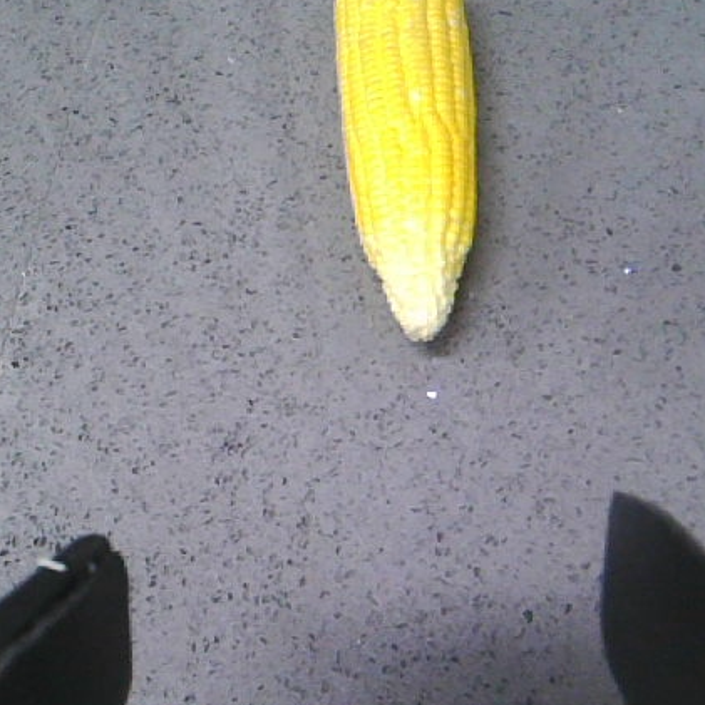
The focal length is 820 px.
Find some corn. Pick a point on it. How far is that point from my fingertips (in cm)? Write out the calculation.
Where the fingertips would meet: at (375, 588), depth ≈ 11.7 cm
Corn: at (402, 29), depth ≈ 29.9 cm
Ahead = object depth − fingertip depth = 29.9 − 11.7 = 18.2 cm
Right of the fingertips ≈ 1.4 cm
Down from the fingertips ≈ -15.2 cm
Straight-line distance = √(ahead² + right² + down²) = √(18.2² + 1.4² + (-15.2)²) = 23.8 cm
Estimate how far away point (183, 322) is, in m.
0.290
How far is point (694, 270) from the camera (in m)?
0.296
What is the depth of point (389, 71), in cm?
29.0
